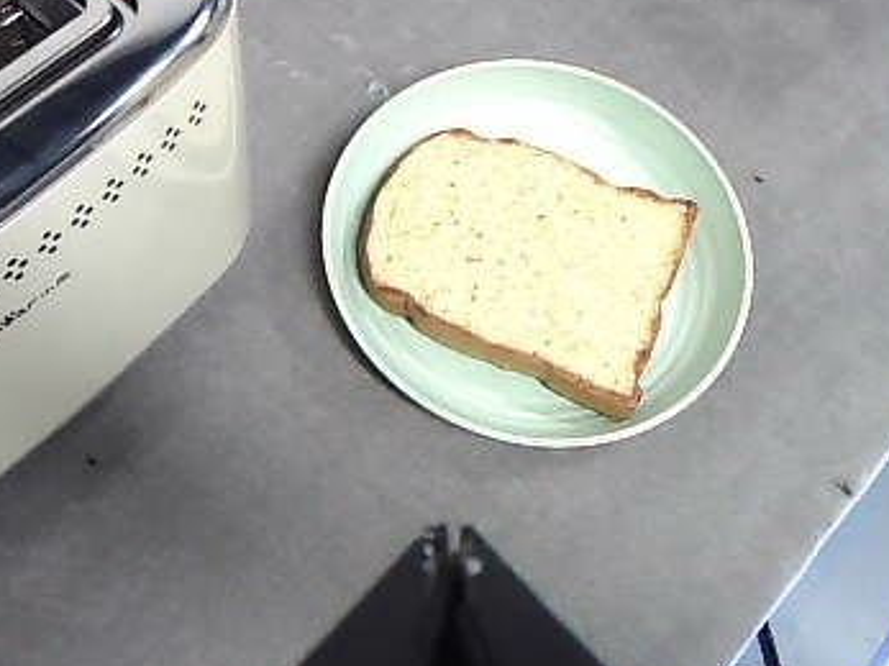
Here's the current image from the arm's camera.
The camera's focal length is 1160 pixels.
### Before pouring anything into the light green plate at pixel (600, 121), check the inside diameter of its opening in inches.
8

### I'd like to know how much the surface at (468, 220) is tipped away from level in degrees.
1

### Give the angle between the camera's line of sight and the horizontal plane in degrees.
65

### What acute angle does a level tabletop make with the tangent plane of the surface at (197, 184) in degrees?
89

